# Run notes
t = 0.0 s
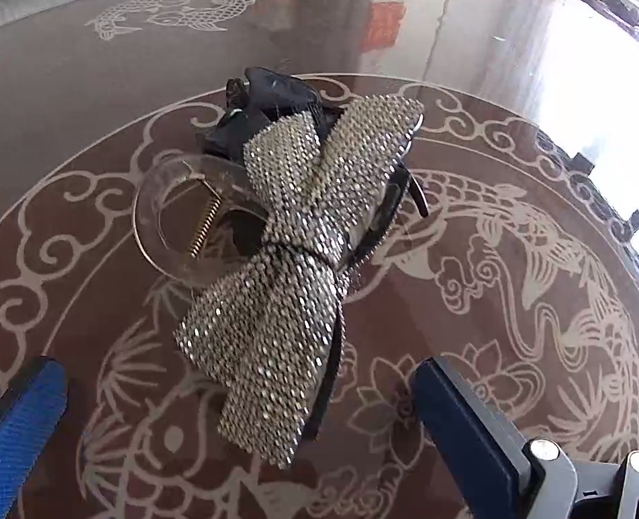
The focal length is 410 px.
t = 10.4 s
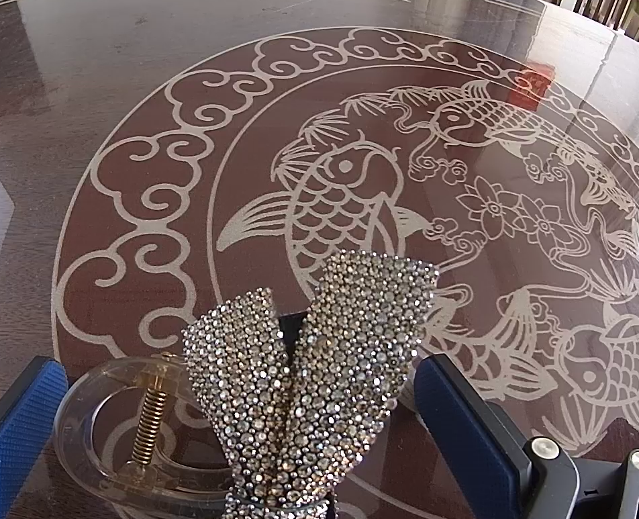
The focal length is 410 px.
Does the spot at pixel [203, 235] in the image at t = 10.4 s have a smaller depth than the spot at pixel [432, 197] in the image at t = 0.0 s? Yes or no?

yes

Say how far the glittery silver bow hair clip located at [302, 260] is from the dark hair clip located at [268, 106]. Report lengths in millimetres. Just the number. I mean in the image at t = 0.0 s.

76

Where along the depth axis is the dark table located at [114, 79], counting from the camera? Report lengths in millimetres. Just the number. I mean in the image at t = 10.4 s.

184

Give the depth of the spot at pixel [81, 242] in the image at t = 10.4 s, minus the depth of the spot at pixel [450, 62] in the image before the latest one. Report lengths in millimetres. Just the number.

-115

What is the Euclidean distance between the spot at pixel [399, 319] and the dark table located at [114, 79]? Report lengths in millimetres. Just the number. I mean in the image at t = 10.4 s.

190

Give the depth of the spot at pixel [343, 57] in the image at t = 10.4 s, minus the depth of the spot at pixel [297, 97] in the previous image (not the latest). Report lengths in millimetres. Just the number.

73

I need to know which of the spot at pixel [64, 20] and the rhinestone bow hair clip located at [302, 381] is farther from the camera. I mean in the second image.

spot at pixel [64, 20]

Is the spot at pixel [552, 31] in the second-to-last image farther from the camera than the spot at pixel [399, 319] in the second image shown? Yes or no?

yes

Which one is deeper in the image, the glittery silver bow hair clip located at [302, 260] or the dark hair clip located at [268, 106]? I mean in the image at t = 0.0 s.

dark hair clip

